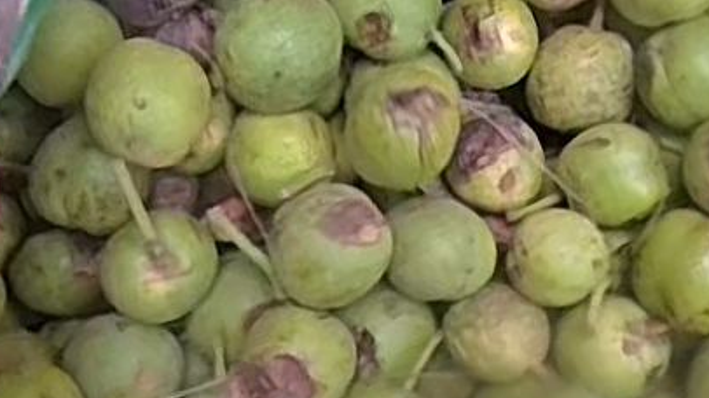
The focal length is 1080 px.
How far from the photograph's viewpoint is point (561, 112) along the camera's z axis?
0.448 metres

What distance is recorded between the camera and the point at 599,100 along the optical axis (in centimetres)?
44.4

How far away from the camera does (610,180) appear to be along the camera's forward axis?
16.92 inches

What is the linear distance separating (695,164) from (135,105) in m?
0.216

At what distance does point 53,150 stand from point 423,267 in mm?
152

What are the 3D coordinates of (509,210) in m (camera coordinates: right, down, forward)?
(0.064, 0.005, 0.447)

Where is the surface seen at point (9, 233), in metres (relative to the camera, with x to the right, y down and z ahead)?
(-0.148, 0.015, 0.465)

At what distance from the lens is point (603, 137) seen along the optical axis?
430 mm

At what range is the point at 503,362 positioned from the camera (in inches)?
17.01

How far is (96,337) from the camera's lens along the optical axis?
0.429m

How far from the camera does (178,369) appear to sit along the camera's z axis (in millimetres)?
440

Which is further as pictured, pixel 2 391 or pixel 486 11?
pixel 486 11

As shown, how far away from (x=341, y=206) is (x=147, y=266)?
0.077 m

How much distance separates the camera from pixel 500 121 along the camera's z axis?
0.448 metres

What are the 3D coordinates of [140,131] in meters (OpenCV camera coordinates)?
(-0.078, -0.024, 0.394)

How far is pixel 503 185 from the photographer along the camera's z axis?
17.41 inches

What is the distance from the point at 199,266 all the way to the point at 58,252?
0.235 feet

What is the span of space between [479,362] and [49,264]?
0.182m

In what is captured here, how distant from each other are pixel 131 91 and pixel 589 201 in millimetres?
184

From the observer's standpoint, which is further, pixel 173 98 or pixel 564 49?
pixel 564 49
